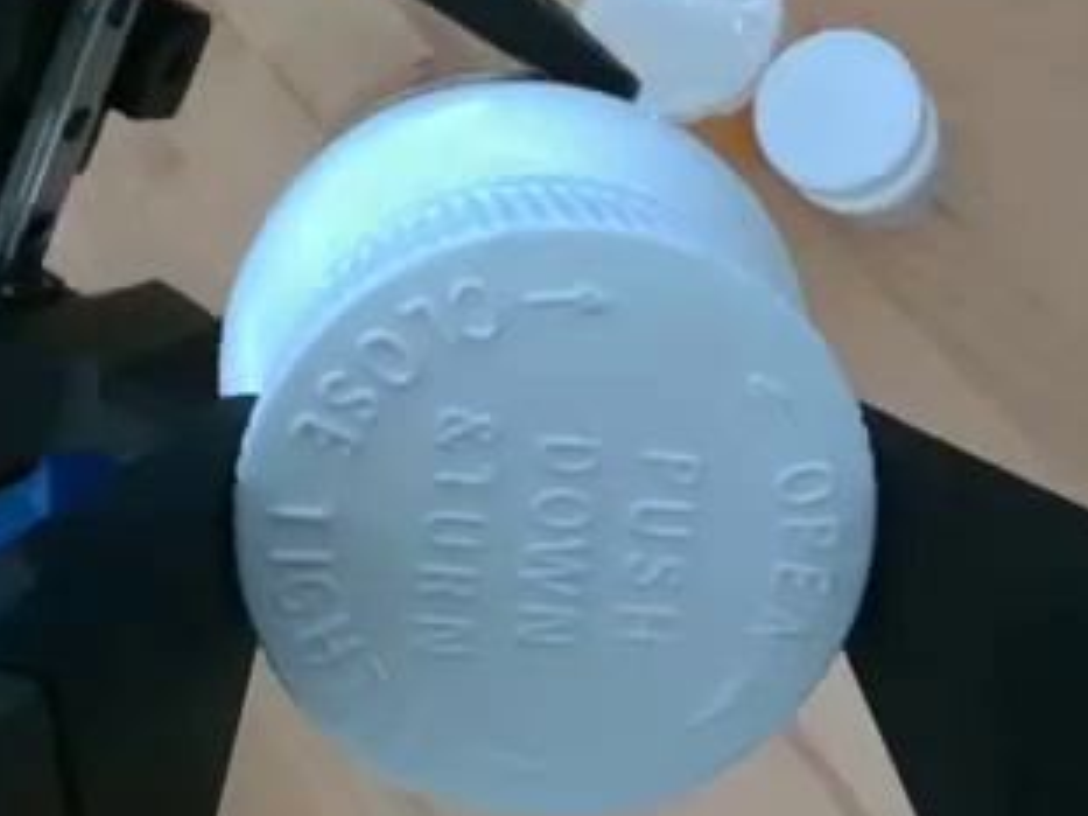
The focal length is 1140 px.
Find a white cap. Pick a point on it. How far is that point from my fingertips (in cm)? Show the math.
Where the fingertips would meet: at (548, 454), depth ≈ 11.0 cm
White cap: at (561, 495), depth ≈ 8.7 cm
Ahead = object depth - fingertip depth = 8.7 - 11.0 = -2.3 cm
Right of the fingertips ≈ -0.1 cm
Down from the fingertips ≈ -0.1 cm
Straight-line distance = √(ahead² + right² + down²) = √((-2.3)² + (-0.1)² + (-0.1)²) = 2.3 cm
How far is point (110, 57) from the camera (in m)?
0.18
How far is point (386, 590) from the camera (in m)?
0.09
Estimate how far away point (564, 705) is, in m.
0.09
